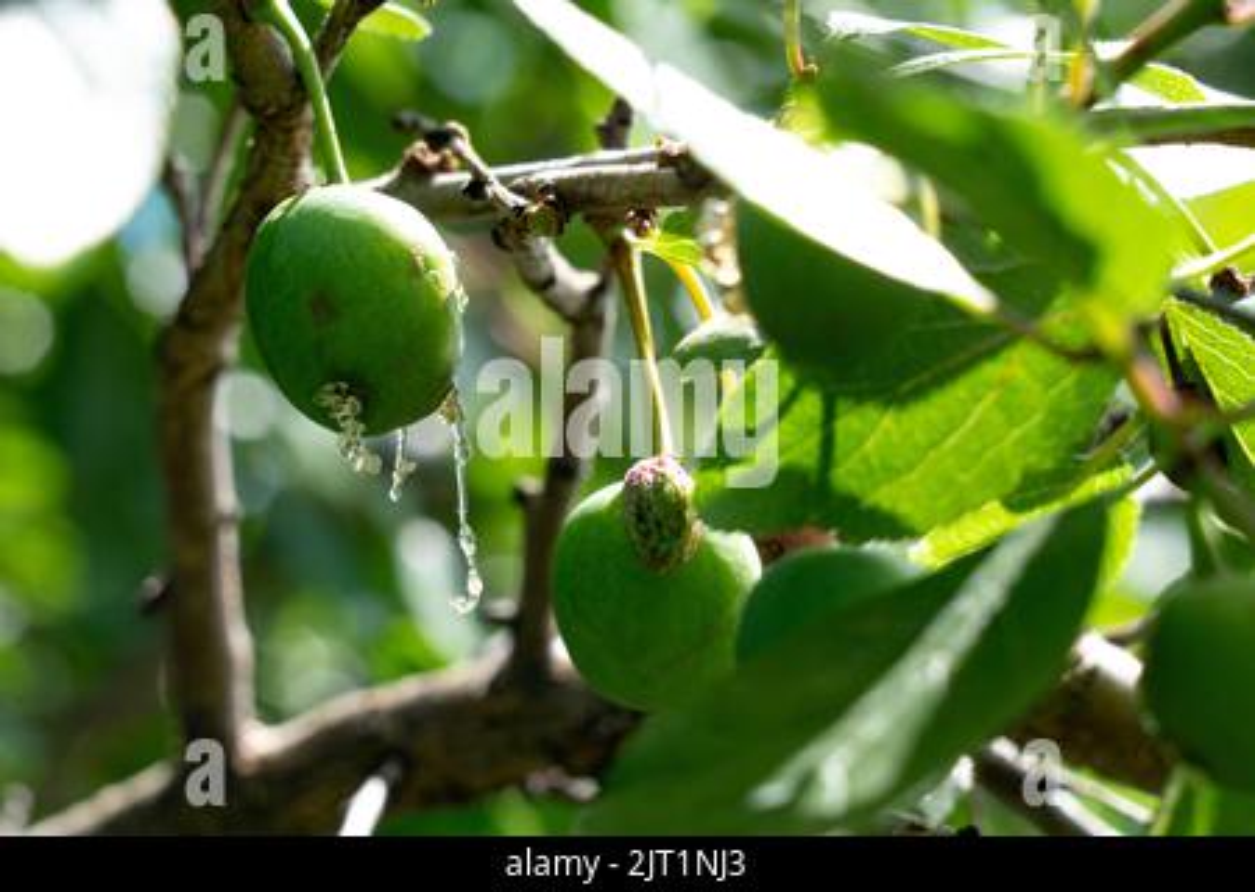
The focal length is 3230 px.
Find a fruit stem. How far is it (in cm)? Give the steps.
Location: (642, 335)
Edge pixels: (623, 238), (667, 452)
Apparent size = √((667 - 623)² + (452 - 238)²) = 218 px
Actual size ≈ 2.9 cm
Distance from the camera = focal length · actual size / apparent size = 3230 · 2.9 / 218 = 43.0 cm
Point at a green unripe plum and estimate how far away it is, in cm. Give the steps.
Location: (355, 308)
Edge pixels: (310, 190), (400, 425)
Apparent size = √((400 - 310)² + (425 - 190)²) = 252 px
Actual size ≈ 2.9 cm
Distance from the camera = focal length · actual size / apparent size = 3230 · 2.9 / 252 = 37.2 cm
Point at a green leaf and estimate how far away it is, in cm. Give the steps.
Location: (868, 695)
Edge pixels: (589, 829), (1097, 572)
Apparent size = √((1097 - 589)² + (829 - 572)²) = 569 px
Actual size ≈ 5.7 cm
Distance from the camera = focal length · actual size / apparent size = 3230 · 5.7 / 569 = 32.4 cm
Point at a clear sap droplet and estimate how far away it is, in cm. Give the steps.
Location: (464, 505)
Edge pixels: (455, 388), (469, 611)
Apparent size = √((469 - 455)² + (611 - 388)²) = 223 px
Actual size ≈ 2.8 cm
Distance from the camera = focal length · actual size / apparent size = 3230 · 2.8 / 223 = 40.6 cm
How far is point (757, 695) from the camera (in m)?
0.328
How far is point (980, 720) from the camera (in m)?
0.323
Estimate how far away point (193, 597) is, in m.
0.587
